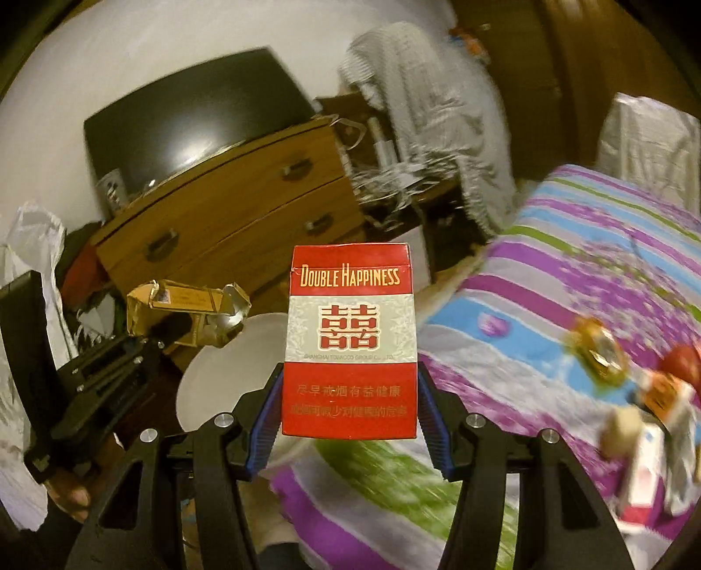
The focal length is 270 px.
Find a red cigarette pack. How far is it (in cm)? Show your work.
Pixel: (349, 384)
Edge pixels: (287, 341), (415, 341)
Apparent size = 415 - 287 = 128 px
Actual size ≈ 5.3 cm
Depth = focal length * actual size / apparent size = 270 * 5.3 / 128 = 11.2 cm
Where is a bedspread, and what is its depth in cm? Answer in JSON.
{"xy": [512, 361], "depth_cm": 28.3}
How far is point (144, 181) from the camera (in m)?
0.600
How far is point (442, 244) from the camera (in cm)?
119.2
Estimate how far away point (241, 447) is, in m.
0.064
